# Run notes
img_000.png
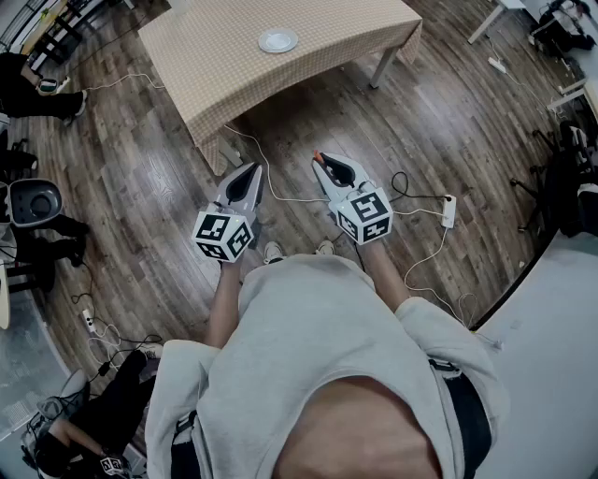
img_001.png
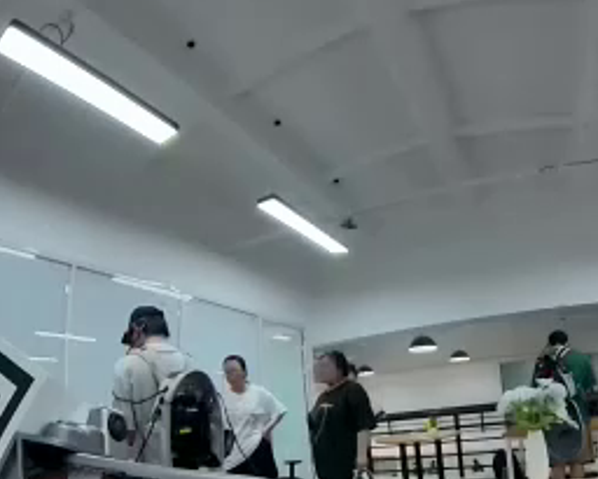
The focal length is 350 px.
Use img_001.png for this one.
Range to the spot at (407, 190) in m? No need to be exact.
4.4 metres.

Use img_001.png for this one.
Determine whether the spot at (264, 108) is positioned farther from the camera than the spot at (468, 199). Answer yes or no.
No.

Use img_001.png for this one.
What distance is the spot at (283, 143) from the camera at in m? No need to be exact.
3.8 metres.

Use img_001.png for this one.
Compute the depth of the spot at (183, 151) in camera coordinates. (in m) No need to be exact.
3.8 metres.

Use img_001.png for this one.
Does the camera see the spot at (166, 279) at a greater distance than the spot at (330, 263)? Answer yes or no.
No.

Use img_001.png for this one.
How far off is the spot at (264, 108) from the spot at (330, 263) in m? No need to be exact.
2.6 metres.

